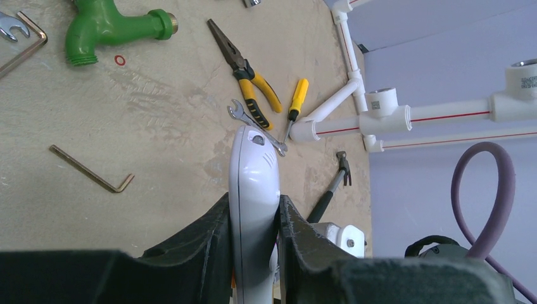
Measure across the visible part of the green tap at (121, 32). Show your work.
Actual size ≈ 9.0 cm
Edge pixels: (66, 32), (175, 32)
Size in pixels = 175 - 66 = 109 px
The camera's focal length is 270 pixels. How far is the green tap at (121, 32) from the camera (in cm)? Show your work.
Distance from the camera = focal length * actual size / size in pixels = 270 * 9.0 / 109 = 22.3 cm
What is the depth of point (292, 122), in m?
0.455
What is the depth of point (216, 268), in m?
0.084
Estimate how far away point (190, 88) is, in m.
0.301
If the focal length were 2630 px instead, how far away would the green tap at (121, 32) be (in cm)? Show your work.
Distance from the camera = focal length * actual size / size in pixels = 2630 * 9.0 / 109 = 217.2 cm
